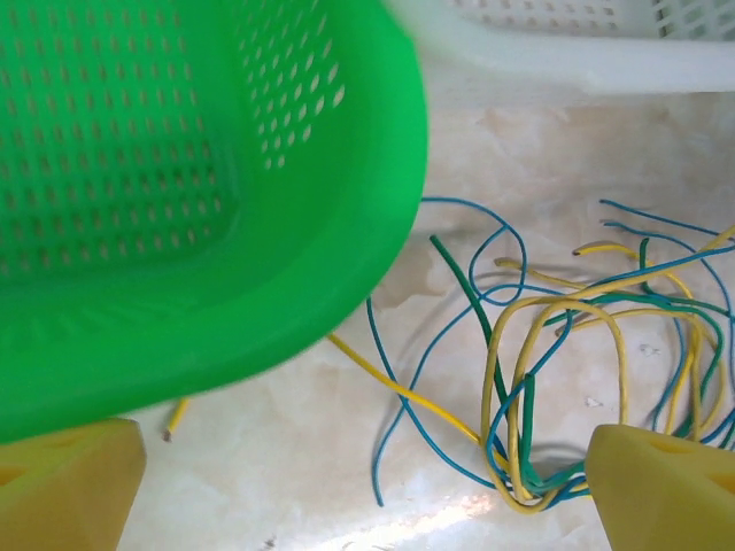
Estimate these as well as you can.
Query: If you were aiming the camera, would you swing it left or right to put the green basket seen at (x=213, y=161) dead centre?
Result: left
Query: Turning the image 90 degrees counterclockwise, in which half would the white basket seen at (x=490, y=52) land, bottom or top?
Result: top
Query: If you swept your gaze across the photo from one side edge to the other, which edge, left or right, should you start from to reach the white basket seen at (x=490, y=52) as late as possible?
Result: left
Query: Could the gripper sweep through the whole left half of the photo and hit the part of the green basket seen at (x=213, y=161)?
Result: yes
